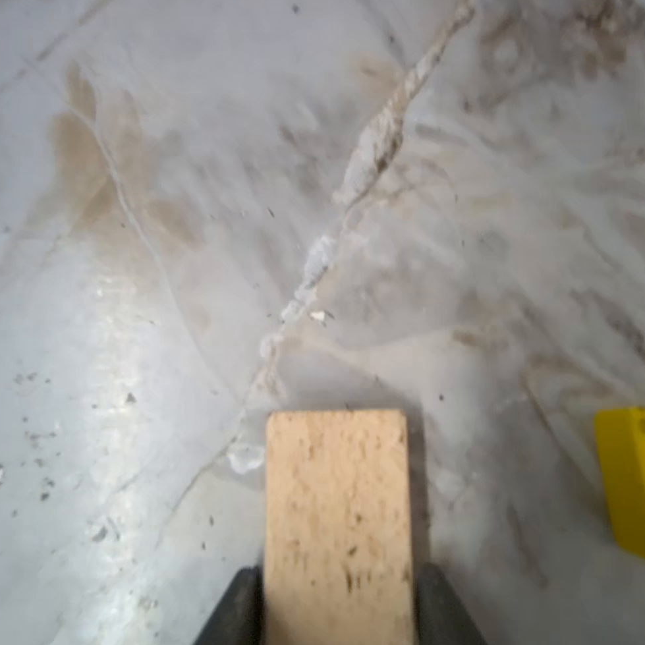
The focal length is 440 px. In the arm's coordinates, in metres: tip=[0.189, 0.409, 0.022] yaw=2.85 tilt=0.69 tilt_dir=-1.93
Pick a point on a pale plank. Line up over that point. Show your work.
Pale plank: pixel (337, 493)
Going straight down, the gripper lands at: (342, 591)
Error right in the picture ≈ -0.002 m
Error up in the picture ≈ 0.019 m
Picture right, in the arm's axes = (cos(yaw), sin(yaw)) = (cos(2.85), sin(2.85)) = (-0.958, 0.287)
Picture up, in the arm's axes = (-sin(yaw), cos(yaw)) = (-0.287, -0.958)
Move = error right × picture right + error up × picture up = -0.002 × (-0.958, 0.287) + 0.019 × (-0.287, -0.958) = (-0.004, -0.019) m
New position = tip + move = (0.189, 0.409) + (-0.004, -0.019) = (0.185, 0.390) m
Distance to move = √((-0.004)² + (-0.019)²) = 0.019 m
Lined up before moving (within 0.02 m)? 0.019 < 0.02, so yes
